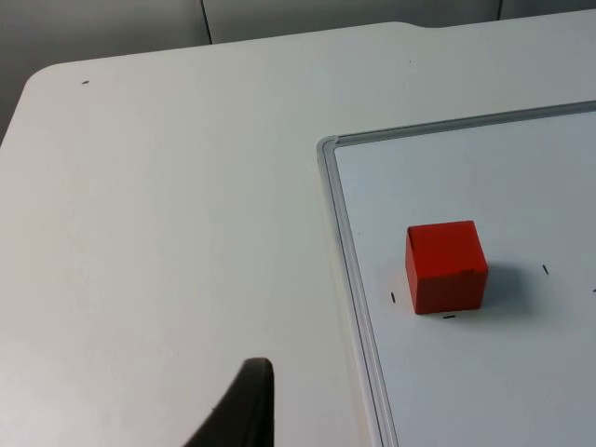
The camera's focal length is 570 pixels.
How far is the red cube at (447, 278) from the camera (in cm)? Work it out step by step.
Actual size ≈ 6.7 cm
Opposite edges: (442, 224), (451, 310)
Size in pixels = √((451 − 442)² + (310 − 224)²) = 86 px
Depth = focal length × actual size ÷ size in pixels = 570 × 6.7 ÷ 86 = 44.4 cm
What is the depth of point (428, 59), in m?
0.689
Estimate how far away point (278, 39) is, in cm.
74.9
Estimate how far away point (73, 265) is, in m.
0.518
